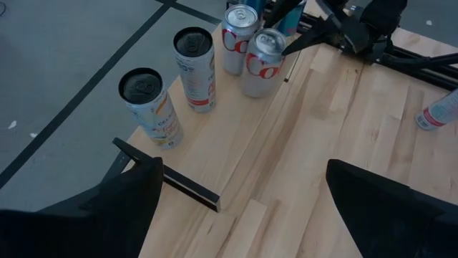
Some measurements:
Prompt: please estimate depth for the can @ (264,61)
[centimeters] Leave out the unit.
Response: 37.1

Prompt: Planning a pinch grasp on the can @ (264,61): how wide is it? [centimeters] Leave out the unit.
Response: 6.2

